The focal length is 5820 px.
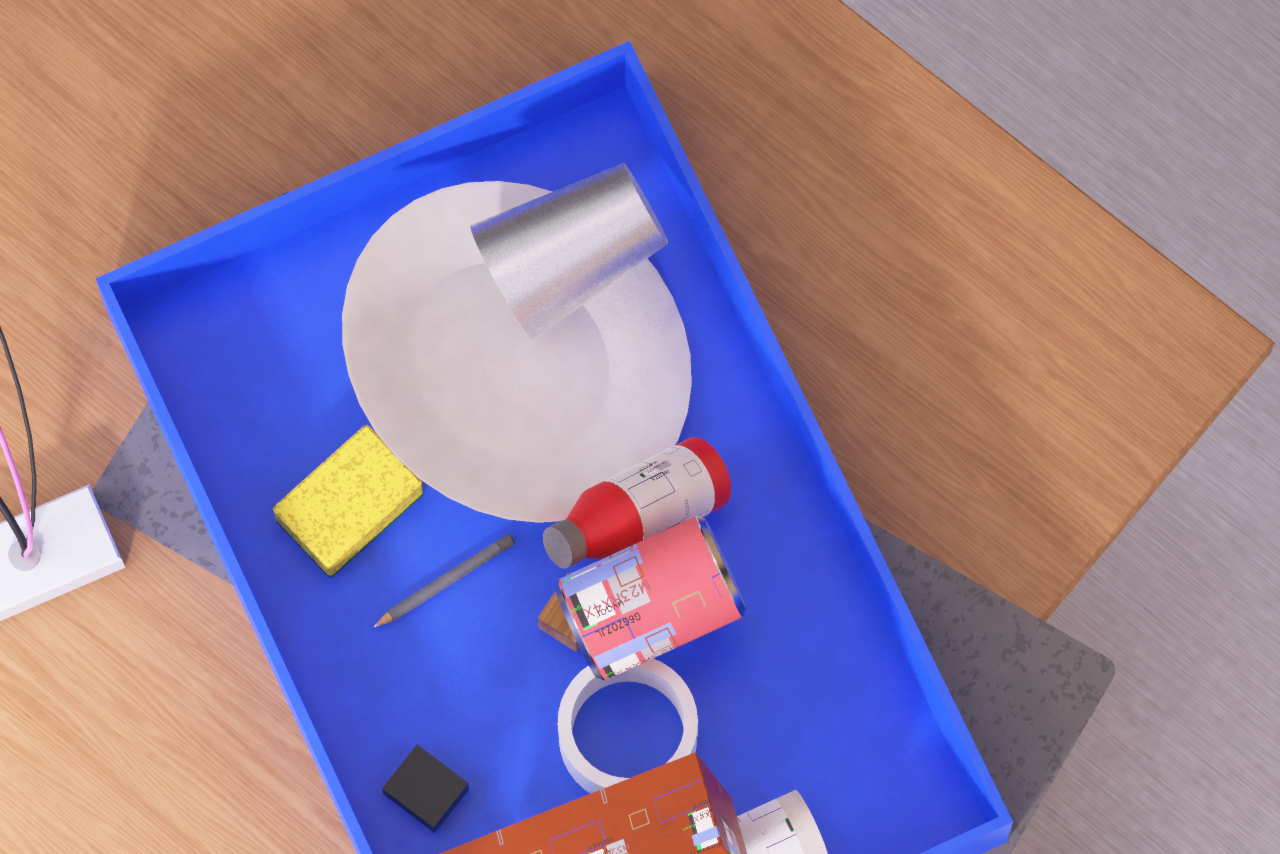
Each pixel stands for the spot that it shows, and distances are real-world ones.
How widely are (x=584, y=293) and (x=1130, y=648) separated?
0.89 meters

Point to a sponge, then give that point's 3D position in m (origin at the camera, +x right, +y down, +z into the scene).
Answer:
(348, 501), at (-0.198, 0.051, 3.943)

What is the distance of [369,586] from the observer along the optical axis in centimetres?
396.5

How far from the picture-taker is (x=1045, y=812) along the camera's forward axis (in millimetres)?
4629

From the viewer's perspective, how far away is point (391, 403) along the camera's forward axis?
12.849 ft

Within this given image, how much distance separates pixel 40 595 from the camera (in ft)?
12.94

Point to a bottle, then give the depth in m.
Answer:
[641,503], 3.887 m

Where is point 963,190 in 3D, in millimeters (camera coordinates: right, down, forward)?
(225, -164, 4038)

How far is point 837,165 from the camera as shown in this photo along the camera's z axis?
404.3 centimetres

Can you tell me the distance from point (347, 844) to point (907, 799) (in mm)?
379

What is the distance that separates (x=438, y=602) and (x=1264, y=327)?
1.02 metres

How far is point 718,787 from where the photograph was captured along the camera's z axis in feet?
12.49

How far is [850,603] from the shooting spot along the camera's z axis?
3.96m

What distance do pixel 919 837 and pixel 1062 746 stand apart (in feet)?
0.38

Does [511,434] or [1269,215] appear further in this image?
[1269,215]

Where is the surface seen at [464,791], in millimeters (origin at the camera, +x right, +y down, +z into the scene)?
(-118, 246, 3917)

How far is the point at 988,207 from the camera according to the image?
4035mm
